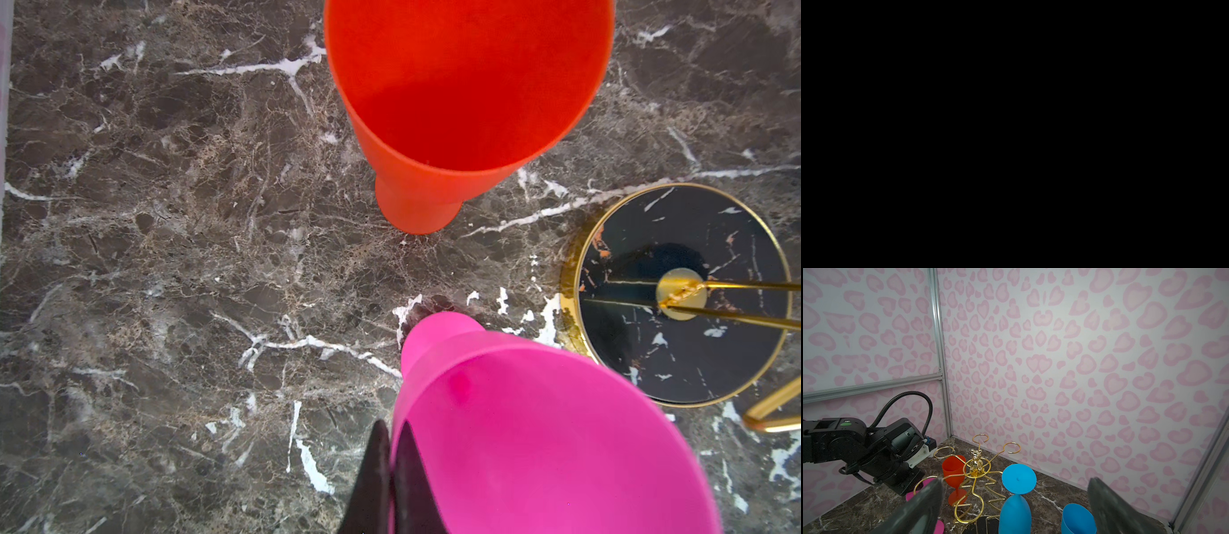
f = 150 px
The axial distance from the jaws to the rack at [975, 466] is 19.6 cm.
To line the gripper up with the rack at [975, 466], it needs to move 9.1 cm to the left.
